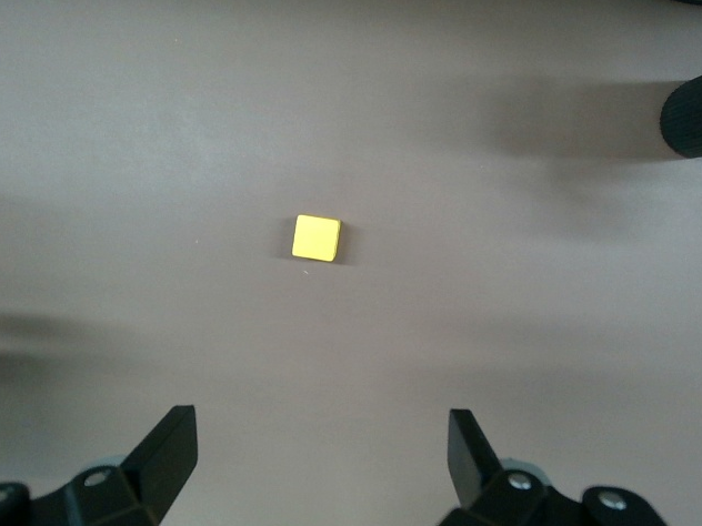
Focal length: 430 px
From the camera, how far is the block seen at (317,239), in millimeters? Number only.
514
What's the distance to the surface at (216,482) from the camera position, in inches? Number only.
23.9
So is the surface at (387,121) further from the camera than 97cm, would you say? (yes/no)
No.
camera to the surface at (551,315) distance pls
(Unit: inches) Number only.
22.2
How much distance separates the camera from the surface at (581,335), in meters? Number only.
0.566
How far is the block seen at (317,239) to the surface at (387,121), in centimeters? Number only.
17.6
